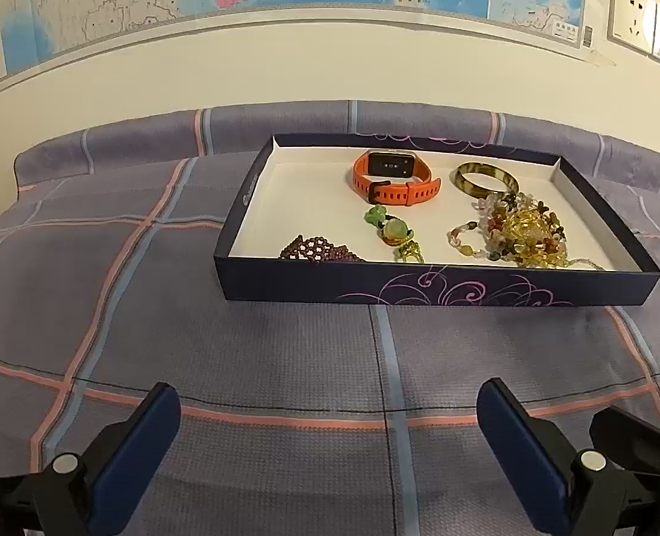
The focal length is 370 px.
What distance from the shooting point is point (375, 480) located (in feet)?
0.43

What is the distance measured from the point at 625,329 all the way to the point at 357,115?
1.066 feet

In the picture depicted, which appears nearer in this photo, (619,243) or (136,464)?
(136,464)

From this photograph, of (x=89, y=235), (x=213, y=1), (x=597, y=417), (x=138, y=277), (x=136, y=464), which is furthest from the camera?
(x=213, y=1)

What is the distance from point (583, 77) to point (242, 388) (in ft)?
1.65

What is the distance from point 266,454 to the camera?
140mm

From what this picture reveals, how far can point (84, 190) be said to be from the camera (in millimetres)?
320

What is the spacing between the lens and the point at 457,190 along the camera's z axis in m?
0.31

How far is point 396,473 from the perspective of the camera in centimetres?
13.3

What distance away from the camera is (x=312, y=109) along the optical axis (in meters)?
0.38

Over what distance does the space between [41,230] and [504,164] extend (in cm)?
44.7

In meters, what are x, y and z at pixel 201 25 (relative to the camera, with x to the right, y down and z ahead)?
(-0.140, -0.267, 0.325)

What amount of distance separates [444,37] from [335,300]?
32.5 cm

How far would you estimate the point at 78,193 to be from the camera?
31.5cm

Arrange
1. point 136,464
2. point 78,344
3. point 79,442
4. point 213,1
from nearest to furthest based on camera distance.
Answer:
point 136,464 → point 79,442 → point 78,344 → point 213,1

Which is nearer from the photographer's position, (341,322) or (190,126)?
(341,322)

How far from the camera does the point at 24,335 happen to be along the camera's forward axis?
0.18 m

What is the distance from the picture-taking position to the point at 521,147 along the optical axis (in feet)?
1.26

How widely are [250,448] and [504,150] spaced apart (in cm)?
33.6

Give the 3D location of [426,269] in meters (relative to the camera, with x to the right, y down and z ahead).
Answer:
(0.050, 0.001, 0.188)

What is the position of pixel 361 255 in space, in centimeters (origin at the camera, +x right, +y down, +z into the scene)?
(2.0, -0.8, 23.9)

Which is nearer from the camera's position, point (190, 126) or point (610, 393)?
point (610, 393)

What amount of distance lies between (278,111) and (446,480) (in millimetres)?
372
